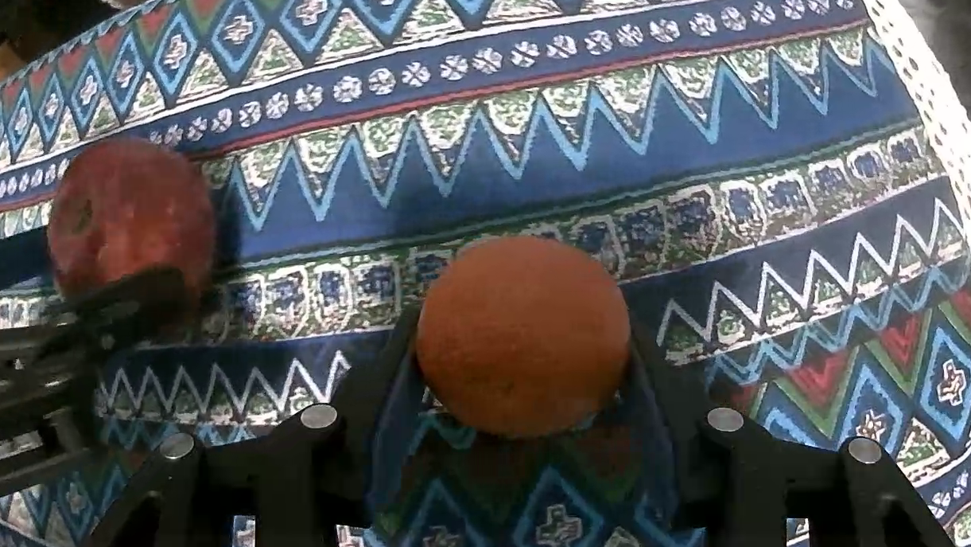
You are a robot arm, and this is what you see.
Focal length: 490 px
[request] Need depth of the red apple at [132, 203] from the camera. (in inches) Roughly is fine. Return JSON.
[reply] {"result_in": 5}
[request] Can you tell how far the small orange is from the camera (inches)? Roughly is fine. Return JSON.
[reply] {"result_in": 3}
[request] What's the spatial distance between the small orange at [525, 326] and the patterned cloth at [653, 77] (inches)? Roughly is fine. Return JSON.
[reply] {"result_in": 5}
[request] What's the distance from my viewpoint to the patterned cloth (inches)? Roughly is fine. Return JSON.
[reply] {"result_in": 7}
